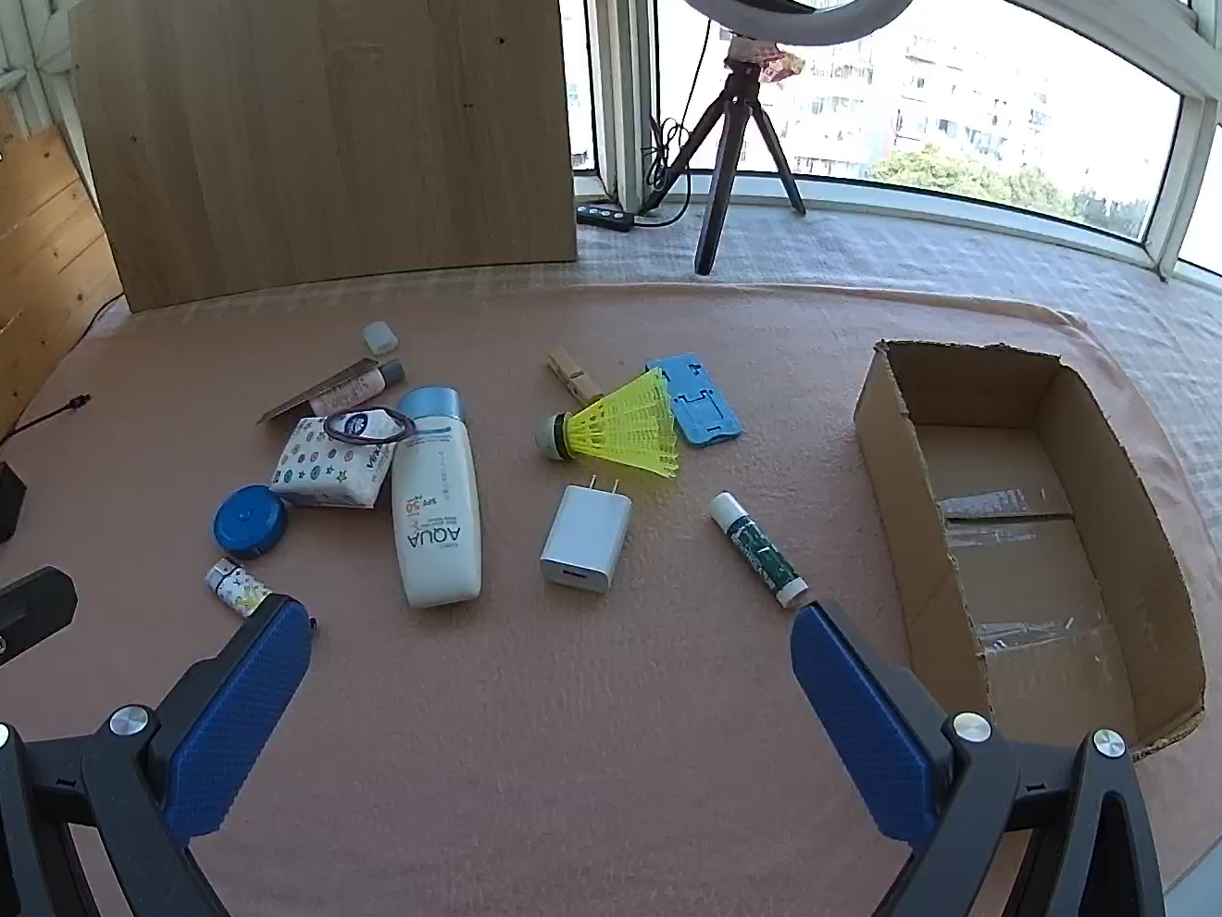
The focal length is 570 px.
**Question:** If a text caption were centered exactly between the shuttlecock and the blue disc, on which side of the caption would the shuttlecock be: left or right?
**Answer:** right

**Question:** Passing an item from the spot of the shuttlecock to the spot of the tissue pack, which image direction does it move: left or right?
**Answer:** left

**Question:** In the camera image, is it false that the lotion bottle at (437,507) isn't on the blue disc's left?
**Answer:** no

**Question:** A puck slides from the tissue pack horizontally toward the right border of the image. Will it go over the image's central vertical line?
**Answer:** yes

